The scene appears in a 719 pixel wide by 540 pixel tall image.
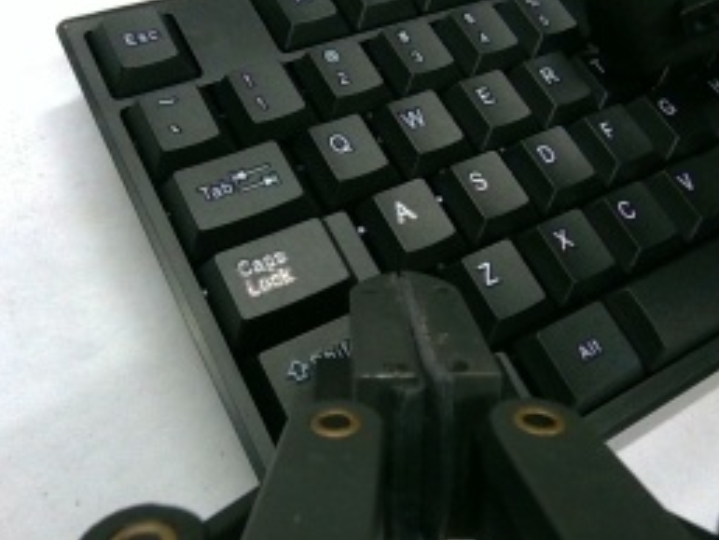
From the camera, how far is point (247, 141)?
12.5 centimetres

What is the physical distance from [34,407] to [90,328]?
18mm

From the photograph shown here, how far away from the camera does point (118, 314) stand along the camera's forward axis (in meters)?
0.122

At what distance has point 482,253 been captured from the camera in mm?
120

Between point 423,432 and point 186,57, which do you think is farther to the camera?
point 186,57

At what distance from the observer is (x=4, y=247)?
0.406 feet

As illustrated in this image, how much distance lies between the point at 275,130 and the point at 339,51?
0.081ft

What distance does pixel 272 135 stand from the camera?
126mm

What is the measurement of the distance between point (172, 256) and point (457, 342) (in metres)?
0.059

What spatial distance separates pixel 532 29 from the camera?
14.9 centimetres

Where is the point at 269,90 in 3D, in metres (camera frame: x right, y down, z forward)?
(-0.019, -0.037, 0.127)

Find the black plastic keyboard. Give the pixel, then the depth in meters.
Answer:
(538, 158), 0.132 meters

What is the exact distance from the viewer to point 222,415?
0.382 ft

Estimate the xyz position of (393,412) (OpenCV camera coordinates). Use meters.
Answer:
(0.004, 0.017, 0.073)

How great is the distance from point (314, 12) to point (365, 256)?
0.061 meters

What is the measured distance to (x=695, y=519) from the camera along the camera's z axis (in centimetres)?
12.3

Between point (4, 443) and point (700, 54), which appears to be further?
point (700, 54)

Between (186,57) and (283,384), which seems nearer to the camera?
(283,384)
